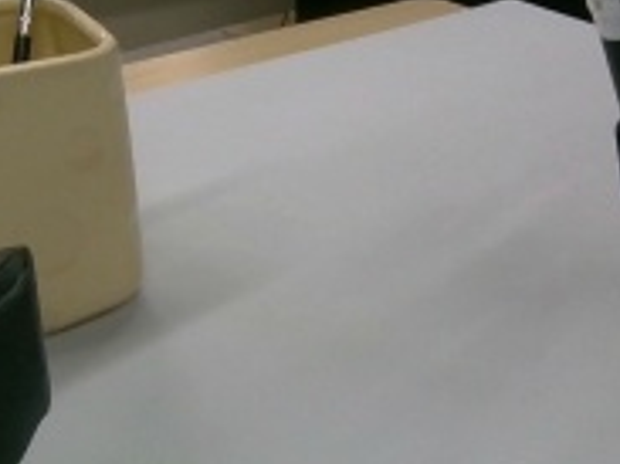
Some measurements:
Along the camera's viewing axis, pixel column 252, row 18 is 192.2cm out.
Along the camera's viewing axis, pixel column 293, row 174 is 39.6cm out.
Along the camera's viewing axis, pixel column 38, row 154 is 23.9cm out.
